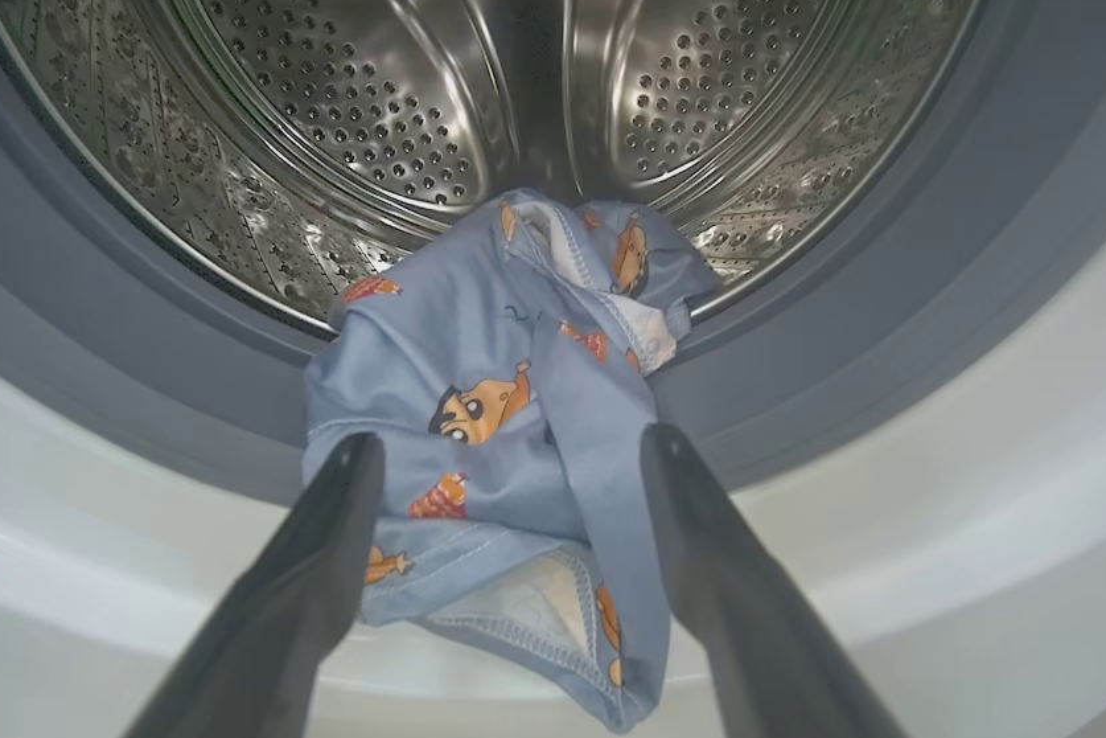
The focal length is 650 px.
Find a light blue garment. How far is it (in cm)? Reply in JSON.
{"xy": [498, 340], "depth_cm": 21.5}
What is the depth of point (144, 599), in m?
0.23
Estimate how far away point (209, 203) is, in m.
0.43
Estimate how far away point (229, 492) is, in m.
0.21
